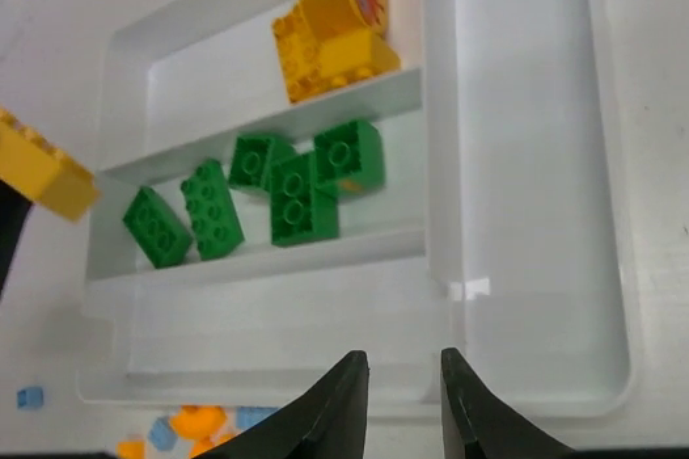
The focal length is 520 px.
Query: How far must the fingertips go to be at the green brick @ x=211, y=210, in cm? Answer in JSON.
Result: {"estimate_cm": 23}
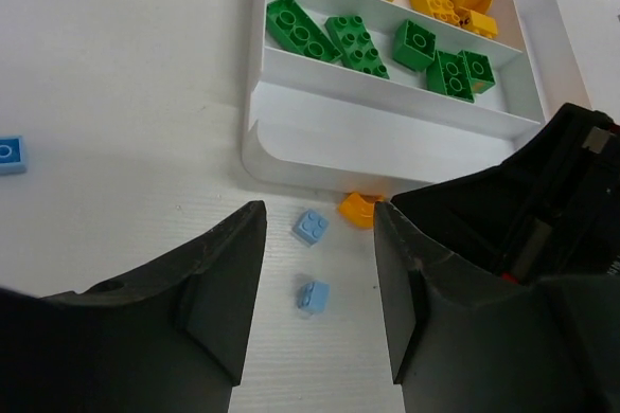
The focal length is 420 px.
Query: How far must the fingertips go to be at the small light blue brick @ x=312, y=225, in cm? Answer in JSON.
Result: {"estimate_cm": 11}
